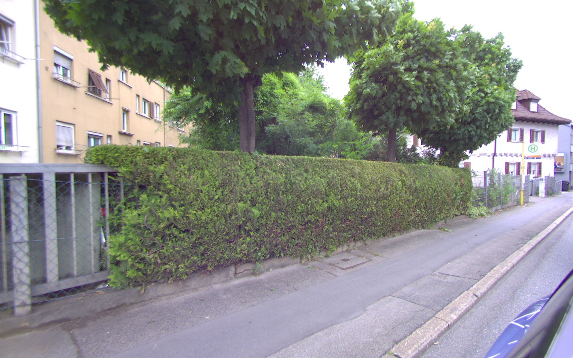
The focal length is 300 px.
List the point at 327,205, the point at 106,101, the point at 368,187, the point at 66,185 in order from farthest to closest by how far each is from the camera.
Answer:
the point at 106,101, the point at 368,187, the point at 327,205, the point at 66,185

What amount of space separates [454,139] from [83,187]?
10.1 metres

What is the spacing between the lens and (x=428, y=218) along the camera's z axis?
7653 millimetres

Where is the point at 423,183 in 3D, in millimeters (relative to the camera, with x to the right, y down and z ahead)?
(3350, 180, 7073)

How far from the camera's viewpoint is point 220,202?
11.4ft

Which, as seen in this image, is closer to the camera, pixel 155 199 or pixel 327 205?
pixel 155 199

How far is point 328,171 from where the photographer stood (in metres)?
4.84

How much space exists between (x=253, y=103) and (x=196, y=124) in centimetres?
780

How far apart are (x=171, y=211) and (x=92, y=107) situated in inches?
578

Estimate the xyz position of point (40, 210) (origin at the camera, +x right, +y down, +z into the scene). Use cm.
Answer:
(-217, 30, 266)

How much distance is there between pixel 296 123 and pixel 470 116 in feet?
20.1

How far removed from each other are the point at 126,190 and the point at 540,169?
35.4 meters

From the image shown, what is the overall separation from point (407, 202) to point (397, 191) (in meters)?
0.54

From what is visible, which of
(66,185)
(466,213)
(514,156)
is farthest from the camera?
(514,156)

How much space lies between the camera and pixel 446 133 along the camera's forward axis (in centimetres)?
931

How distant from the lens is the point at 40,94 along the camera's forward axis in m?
11.2

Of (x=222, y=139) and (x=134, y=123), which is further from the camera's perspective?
(x=134, y=123)

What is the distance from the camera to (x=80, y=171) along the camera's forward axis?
9.34 feet

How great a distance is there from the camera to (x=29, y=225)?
2.63 m

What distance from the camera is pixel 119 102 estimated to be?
1729cm

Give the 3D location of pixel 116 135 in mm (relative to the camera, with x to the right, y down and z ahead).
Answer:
(-9546, -2191, 17043)

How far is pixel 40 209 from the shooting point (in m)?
2.66

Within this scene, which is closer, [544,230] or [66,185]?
[66,185]
